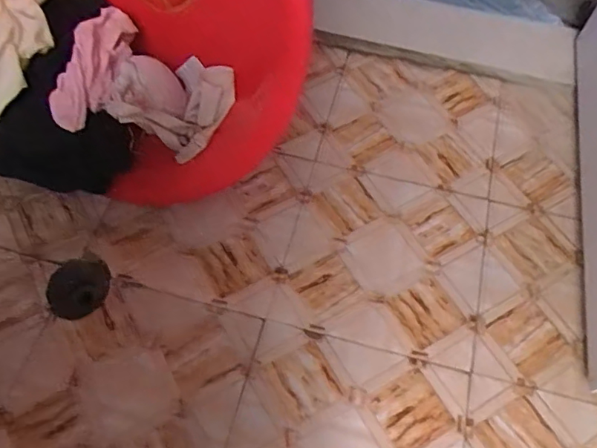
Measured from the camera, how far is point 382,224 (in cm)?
86.4

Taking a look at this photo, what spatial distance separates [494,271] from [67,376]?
638 millimetres

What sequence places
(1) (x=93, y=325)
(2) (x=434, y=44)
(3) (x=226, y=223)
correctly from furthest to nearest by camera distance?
(2) (x=434, y=44), (3) (x=226, y=223), (1) (x=93, y=325)

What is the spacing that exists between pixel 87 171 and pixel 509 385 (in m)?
0.690

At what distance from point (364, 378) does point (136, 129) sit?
0.481 meters

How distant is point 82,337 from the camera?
759mm

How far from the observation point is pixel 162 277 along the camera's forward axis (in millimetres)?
817

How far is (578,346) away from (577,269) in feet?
0.396

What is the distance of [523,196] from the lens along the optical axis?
0.903 metres

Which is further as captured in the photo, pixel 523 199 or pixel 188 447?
pixel 523 199

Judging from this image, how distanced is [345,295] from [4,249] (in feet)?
1.716

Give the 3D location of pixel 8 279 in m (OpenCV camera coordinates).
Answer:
(-0.432, 0.082, 0.805)

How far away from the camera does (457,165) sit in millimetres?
936

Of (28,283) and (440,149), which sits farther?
(440,149)

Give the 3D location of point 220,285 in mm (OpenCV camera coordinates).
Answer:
(-118, 93, 821)

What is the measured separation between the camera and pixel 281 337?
0.774m

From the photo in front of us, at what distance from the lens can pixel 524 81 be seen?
1.004m

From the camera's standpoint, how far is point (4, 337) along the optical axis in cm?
75.6

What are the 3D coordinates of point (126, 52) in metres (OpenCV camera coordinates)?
(-0.254, -0.254, 0.798)

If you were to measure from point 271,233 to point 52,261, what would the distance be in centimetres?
33.6

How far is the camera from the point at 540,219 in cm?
87.4

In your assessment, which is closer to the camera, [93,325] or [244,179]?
[93,325]

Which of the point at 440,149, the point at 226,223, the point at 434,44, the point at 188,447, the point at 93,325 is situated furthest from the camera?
the point at 434,44
